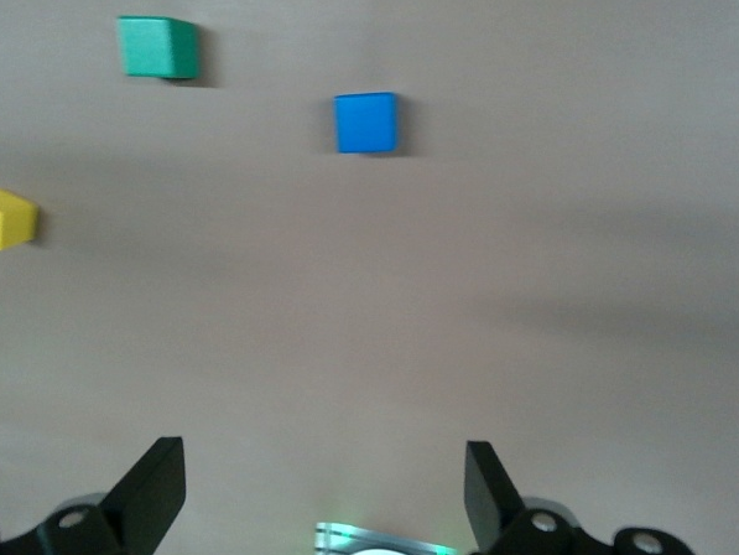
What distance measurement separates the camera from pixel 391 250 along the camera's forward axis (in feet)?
1.670

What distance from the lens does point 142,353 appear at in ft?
2.027

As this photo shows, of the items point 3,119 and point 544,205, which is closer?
point 544,205

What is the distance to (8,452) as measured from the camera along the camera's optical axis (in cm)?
73.8

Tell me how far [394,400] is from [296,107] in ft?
1.146

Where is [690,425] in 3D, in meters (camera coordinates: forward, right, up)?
(0.526, 0.351, -0.162)

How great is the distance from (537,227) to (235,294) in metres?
0.341

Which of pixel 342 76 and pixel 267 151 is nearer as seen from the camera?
pixel 342 76

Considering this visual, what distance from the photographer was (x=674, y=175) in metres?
0.438

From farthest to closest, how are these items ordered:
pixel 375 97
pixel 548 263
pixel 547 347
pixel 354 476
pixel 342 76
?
pixel 354 476 > pixel 547 347 > pixel 548 263 > pixel 342 76 > pixel 375 97

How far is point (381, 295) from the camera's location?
0.530 m

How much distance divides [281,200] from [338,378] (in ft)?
0.734

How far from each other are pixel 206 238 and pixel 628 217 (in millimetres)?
440

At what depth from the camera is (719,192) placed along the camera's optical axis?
1.431ft

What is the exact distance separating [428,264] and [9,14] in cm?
50.5

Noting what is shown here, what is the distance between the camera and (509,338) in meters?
0.523

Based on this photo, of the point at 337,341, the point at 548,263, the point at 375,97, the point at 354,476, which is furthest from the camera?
the point at 354,476

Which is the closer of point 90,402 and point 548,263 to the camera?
point 548,263

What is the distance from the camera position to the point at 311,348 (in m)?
0.571

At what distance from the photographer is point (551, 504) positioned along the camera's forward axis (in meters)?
0.596

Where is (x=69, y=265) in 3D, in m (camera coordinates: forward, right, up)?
(0.587, -0.374, 0.015)

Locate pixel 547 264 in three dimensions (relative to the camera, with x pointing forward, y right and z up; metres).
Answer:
(0.487, 0.180, 0.013)

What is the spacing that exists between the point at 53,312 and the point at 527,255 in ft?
1.952
